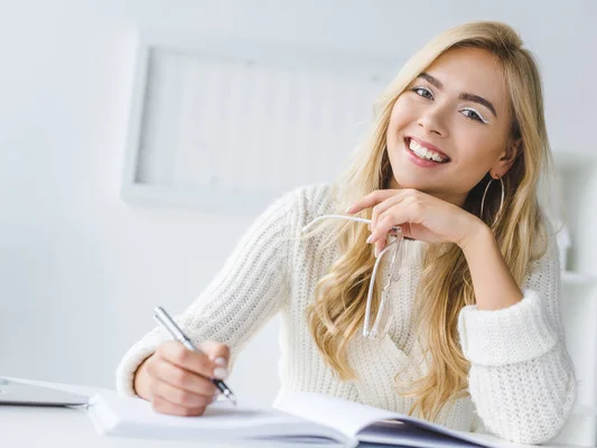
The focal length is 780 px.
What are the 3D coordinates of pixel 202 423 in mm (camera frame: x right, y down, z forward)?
(-91, 189, 736)

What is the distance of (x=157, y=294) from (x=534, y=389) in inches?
57.1

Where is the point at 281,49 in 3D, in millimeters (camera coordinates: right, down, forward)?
(-53, -549, 2450)

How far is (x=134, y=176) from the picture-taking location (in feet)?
7.69

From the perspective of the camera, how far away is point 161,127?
2391 millimetres

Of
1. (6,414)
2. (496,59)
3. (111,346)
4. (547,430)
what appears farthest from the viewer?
(111,346)

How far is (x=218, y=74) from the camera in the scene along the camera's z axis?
2437mm

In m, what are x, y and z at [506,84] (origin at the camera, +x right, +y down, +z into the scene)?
(0.38, -0.25, 1.40)

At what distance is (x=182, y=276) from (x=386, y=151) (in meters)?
1.07

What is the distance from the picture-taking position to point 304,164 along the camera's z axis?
243 centimetres

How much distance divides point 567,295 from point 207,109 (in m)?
1.26

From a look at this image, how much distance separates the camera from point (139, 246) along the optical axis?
7.81ft

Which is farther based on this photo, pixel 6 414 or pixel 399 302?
pixel 399 302

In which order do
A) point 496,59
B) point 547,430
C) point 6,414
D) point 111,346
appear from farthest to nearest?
1. point 111,346
2. point 496,59
3. point 547,430
4. point 6,414

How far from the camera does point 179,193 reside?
234 cm

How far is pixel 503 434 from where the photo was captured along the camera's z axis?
1162mm

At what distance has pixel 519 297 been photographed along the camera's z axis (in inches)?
46.2

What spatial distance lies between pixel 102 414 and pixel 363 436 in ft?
0.84

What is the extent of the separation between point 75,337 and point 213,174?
2.12ft

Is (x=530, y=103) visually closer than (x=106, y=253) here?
Yes

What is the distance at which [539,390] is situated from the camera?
3.79 ft

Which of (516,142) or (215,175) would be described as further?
(215,175)

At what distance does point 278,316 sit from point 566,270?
936mm
